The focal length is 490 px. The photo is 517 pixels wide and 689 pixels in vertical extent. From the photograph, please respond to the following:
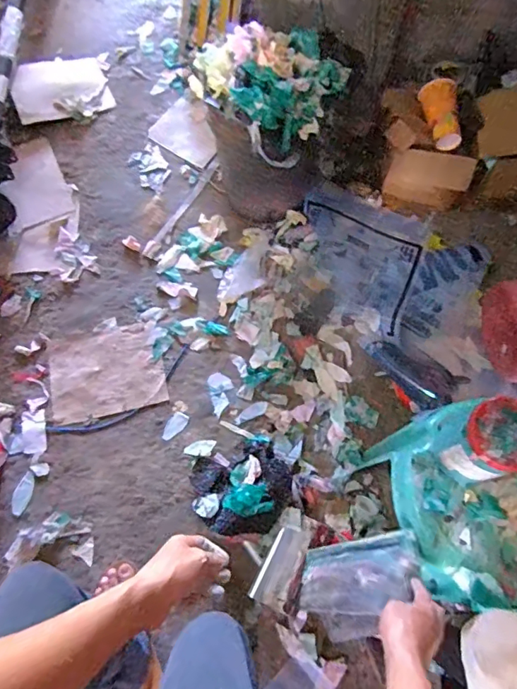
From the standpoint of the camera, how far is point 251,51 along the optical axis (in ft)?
3.498

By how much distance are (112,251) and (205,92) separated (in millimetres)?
542

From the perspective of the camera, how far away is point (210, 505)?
1133 mm

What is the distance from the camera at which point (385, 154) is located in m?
1.432

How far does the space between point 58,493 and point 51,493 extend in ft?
0.051

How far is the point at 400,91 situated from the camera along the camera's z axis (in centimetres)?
136.4

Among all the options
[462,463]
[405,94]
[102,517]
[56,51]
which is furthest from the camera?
[56,51]

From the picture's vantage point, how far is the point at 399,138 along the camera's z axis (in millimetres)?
1405

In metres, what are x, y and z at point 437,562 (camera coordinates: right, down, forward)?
(0.268, 0.327, 0.738)

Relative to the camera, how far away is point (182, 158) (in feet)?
5.244

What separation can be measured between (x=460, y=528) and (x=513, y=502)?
3.62 inches

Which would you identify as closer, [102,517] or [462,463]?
[462,463]

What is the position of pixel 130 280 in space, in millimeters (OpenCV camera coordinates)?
(-372, -185, 1428)

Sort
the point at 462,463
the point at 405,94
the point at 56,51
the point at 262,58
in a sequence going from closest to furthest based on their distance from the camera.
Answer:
the point at 462,463 < the point at 262,58 < the point at 405,94 < the point at 56,51

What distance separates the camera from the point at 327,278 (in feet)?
4.601

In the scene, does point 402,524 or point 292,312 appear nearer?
point 402,524

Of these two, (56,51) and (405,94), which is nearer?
(405,94)

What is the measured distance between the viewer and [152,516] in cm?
116.3

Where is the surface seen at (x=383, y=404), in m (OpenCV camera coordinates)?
(0.316, 0.152, 1.241)

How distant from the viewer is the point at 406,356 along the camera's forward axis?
4.117 feet

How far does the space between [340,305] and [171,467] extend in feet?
2.039

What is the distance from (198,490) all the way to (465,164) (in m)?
1.121

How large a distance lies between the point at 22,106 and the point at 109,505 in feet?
4.339
